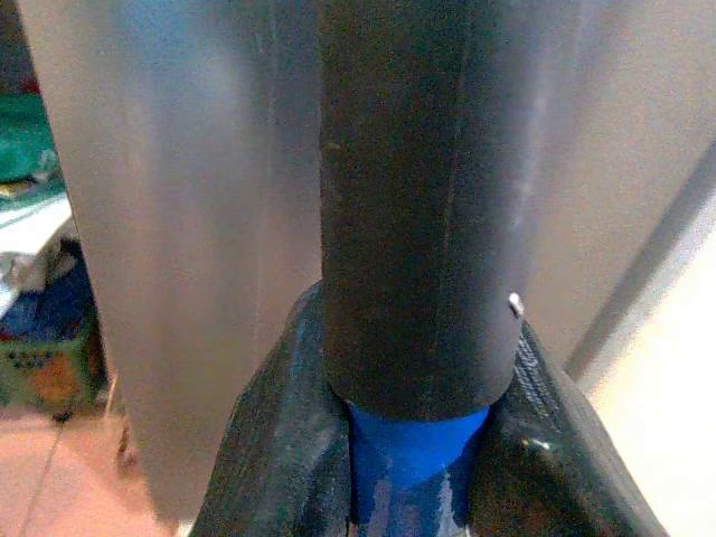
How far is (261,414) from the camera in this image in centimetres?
6.1

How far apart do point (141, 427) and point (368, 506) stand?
0.54 metres

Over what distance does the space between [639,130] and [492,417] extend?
37.9 cm

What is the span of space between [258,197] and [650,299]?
452 millimetres

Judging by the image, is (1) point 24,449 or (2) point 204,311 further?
(1) point 24,449

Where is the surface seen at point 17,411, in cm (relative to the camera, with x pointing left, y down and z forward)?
(63.5, 27.4, 85.0)

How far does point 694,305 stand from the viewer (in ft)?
1.70

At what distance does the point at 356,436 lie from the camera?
6.3 centimetres

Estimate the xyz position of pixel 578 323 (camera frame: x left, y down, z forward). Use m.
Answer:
(-0.253, 0.068, 0.520)

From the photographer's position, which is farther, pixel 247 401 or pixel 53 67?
pixel 53 67

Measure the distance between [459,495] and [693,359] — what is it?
586mm

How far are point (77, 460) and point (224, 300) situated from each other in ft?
2.23

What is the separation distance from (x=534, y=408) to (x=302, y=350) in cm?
3.3

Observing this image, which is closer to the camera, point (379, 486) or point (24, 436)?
point (379, 486)

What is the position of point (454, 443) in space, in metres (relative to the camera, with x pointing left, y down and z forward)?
(-0.013, 0.024, 0.062)

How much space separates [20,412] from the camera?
2.804ft

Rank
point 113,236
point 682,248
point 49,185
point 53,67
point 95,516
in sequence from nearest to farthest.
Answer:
point 53,67 < point 113,236 < point 682,248 < point 49,185 < point 95,516

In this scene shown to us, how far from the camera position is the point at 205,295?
395mm

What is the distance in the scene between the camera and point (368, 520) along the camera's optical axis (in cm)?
6.6

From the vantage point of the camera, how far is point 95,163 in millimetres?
306

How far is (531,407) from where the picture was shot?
0.06 metres

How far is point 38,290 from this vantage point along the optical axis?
29.49 inches

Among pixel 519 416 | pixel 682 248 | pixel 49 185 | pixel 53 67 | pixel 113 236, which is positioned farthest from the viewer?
pixel 49 185
